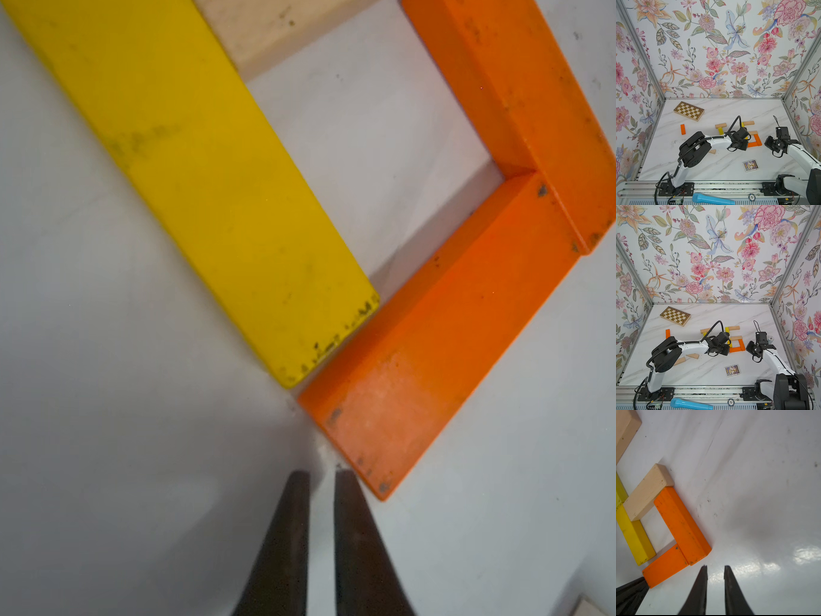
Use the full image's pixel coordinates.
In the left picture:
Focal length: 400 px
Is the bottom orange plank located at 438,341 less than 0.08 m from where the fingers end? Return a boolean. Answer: True
